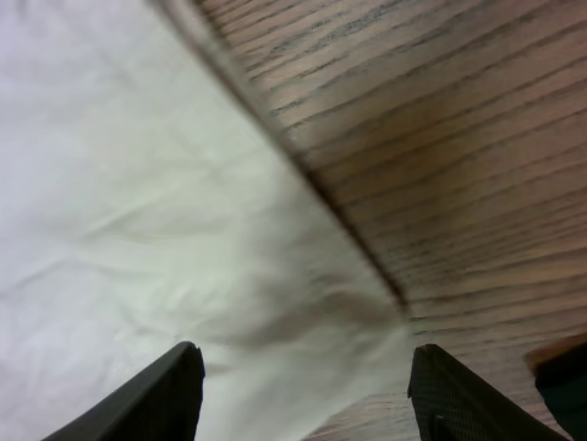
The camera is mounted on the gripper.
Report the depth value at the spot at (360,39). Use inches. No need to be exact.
It's about 6 inches away.
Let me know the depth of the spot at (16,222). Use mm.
The camera is 214 millimeters from the spot at (16,222).
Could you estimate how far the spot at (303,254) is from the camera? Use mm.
Its depth is about 188 millimeters.
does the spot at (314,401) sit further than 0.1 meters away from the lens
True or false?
True
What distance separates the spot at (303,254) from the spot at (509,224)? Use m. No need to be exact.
It's about 0.09 meters.
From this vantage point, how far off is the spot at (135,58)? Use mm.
The depth is 174 millimeters.
